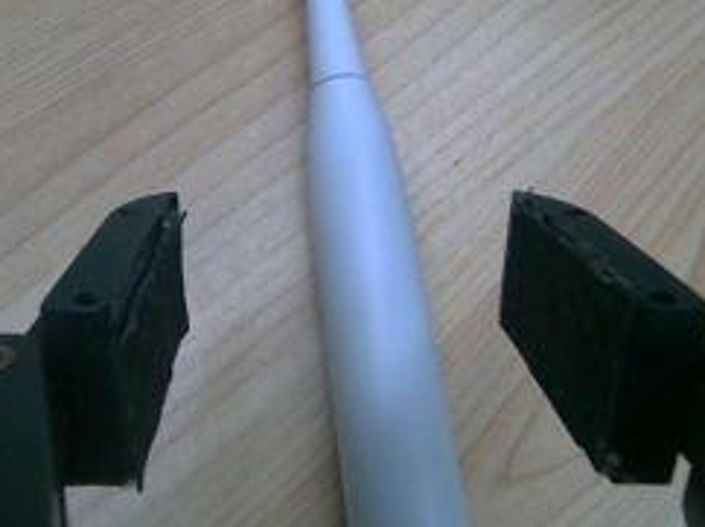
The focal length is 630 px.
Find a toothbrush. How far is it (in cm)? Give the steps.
Position in the image: (362, 234)
Opposite edges: (308, 216), (406, 198)
Size in the image = sqrt((406 - 308)**2 + (216 - 198)**2) = 100 px
Physical size ~ 2.5 cm
Depth = focal length * physical size / size in the image = 630 * 2.5 / 100 = 15.8 cm
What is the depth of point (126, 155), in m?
0.172
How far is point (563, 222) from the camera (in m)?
0.089
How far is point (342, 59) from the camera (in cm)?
17.2
